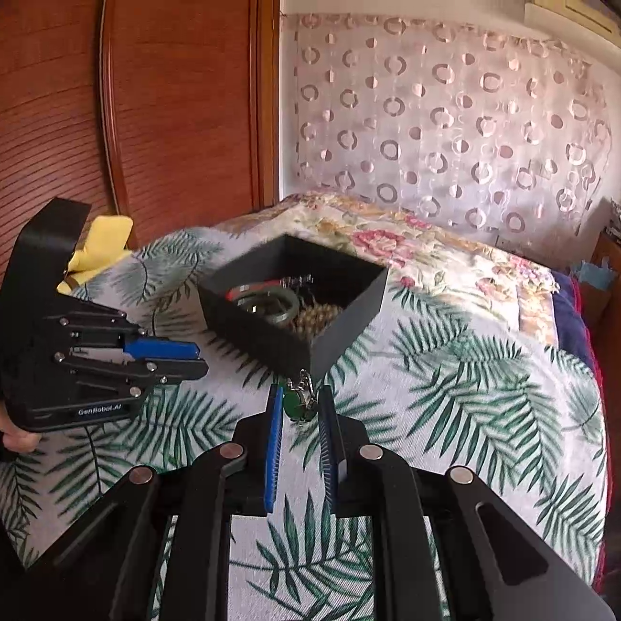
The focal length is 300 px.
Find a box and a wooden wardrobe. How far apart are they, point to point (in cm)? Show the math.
Box: pixel (348, 281), depth ≈ 29.2 cm
Wooden wardrobe: pixel (141, 108), depth ≈ 65.7 cm
Difference across the image ≈ 85.9 cm
Depth difference = 65.7 - 29.2 = 36.5 cm
Distance = √(difference across the image² + depth difference²) = √(85.9² + 36.5²) = 93.3 cm
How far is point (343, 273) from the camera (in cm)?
29.3
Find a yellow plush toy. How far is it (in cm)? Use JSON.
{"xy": [104, 244], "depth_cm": 56.1}
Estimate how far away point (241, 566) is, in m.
0.126
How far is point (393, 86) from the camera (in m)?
1.397
